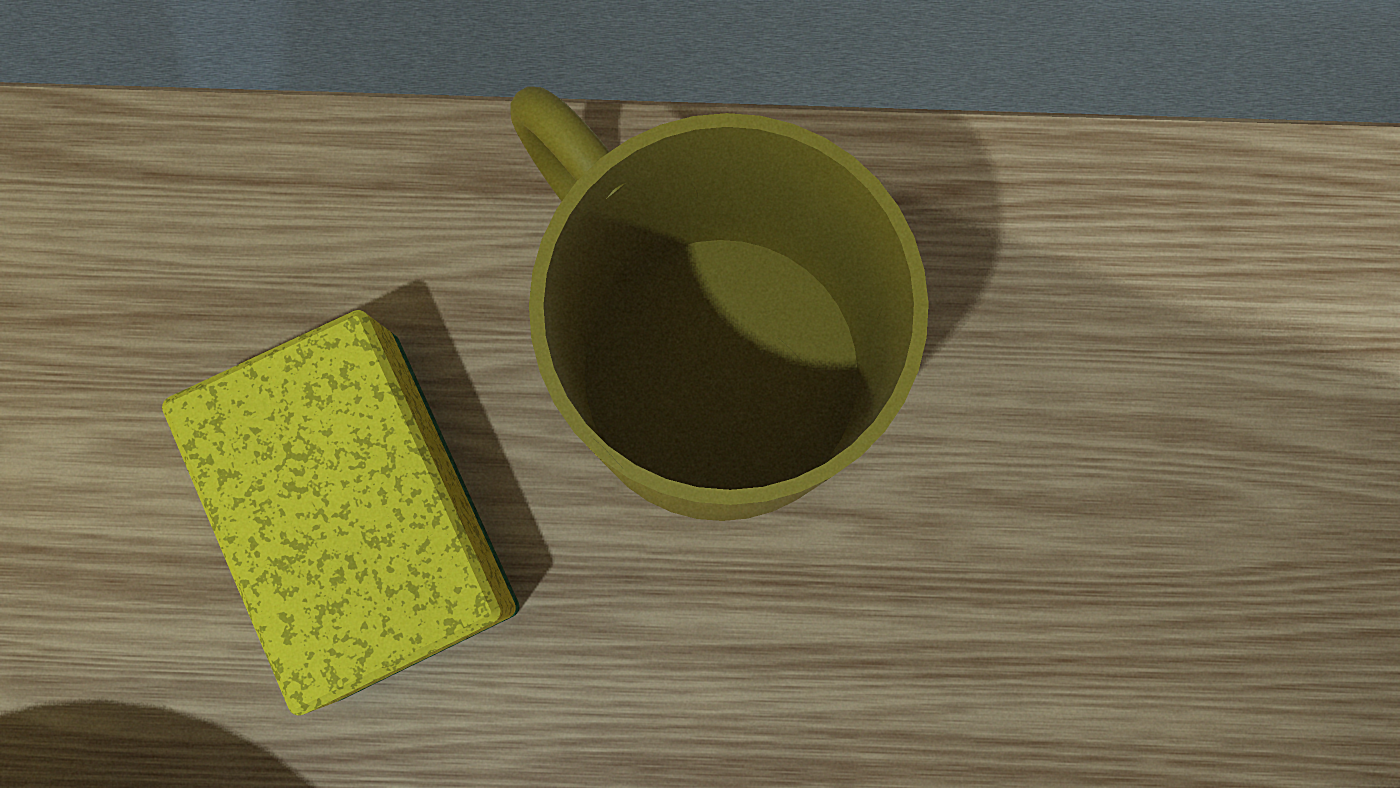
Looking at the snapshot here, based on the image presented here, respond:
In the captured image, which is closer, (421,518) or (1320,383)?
(421,518)

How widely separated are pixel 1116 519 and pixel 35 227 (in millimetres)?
318

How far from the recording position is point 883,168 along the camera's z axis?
0.34 metres

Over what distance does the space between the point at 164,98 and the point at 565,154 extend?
0.16 m

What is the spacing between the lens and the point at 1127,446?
0.33 meters

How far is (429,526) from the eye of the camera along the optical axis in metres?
0.29

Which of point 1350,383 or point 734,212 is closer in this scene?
point 734,212

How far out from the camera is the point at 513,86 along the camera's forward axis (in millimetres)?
995

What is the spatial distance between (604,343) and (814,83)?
0.72m

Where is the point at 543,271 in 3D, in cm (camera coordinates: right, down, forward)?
(-3.2, -2.5, 24.5)

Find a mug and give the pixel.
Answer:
[720, 304]

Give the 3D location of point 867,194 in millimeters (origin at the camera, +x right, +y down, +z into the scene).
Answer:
(35, -42, 250)

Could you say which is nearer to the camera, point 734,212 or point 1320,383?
point 734,212

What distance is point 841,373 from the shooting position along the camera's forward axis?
1.088 feet

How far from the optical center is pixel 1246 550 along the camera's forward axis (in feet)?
1.08

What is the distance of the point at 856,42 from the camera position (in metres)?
1.00

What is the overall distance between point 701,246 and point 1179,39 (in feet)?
2.68

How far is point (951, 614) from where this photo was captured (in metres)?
0.33
